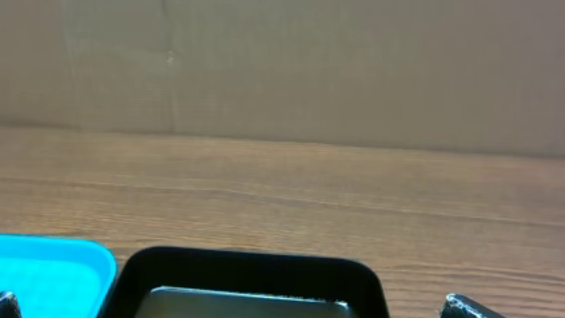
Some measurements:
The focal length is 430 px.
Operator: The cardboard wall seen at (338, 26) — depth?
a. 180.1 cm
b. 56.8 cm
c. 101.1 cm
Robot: b
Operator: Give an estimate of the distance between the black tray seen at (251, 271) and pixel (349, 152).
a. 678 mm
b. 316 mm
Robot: b
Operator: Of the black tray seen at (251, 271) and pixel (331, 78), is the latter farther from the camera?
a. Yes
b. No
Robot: a
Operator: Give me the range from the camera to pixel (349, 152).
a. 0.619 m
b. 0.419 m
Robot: a
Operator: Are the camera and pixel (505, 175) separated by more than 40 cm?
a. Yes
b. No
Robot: a
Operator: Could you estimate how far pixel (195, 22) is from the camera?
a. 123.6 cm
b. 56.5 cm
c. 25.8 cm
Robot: b
